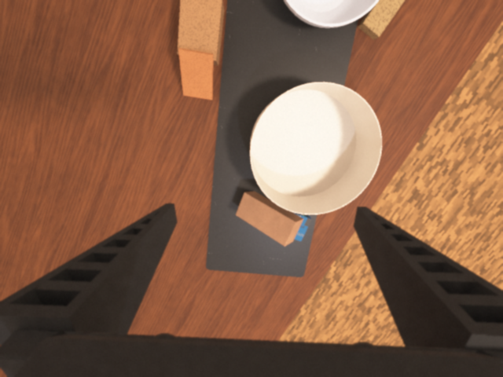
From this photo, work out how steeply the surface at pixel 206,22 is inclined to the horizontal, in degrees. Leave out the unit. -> 0
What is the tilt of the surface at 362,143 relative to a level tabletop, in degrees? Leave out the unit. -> 87
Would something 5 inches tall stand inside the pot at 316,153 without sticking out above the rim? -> Nope.
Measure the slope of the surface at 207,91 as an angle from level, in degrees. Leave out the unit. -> 41
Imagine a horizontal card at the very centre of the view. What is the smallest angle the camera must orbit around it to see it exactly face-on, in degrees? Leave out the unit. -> 17
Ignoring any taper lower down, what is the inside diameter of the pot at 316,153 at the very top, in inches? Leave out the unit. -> 8
